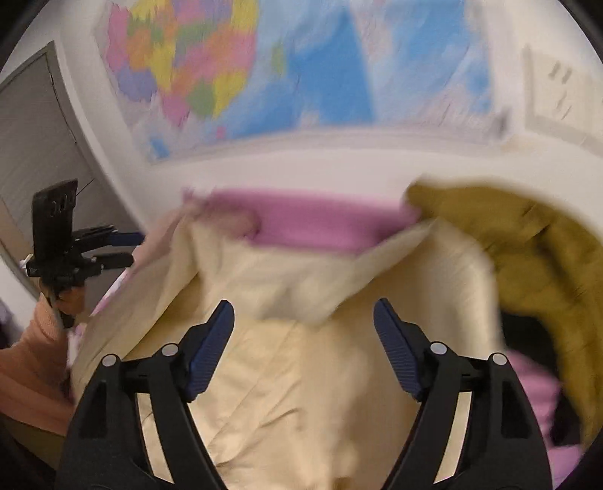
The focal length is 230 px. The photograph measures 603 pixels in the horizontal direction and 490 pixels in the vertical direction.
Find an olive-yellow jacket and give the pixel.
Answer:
[528,256]

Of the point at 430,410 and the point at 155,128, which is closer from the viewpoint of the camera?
the point at 430,410

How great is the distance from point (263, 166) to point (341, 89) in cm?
18.6

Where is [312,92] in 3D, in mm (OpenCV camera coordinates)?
(13, -184, 228)

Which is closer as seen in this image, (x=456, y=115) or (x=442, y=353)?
(x=442, y=353)

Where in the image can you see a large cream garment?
(309, 362)

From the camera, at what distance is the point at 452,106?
0.163m

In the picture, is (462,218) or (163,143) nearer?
(462,218)

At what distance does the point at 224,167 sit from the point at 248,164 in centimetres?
6.9

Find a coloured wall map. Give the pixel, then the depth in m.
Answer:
[286, 63], 0.211 m

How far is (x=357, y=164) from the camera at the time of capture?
0.904ft

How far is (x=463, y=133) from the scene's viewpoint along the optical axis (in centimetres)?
17.5

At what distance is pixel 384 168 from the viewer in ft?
0.852

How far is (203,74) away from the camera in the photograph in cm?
26.5

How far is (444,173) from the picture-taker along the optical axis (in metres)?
0.219

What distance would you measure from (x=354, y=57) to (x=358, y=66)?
0.010 metres

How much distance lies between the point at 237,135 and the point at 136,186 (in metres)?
0.684

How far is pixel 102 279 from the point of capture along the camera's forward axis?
3.524ft

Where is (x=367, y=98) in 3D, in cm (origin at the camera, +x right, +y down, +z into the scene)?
(7.0, -16.2, 20.5)

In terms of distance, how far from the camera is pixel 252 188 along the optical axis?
40.3 cm

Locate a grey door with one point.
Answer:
(34, 143)
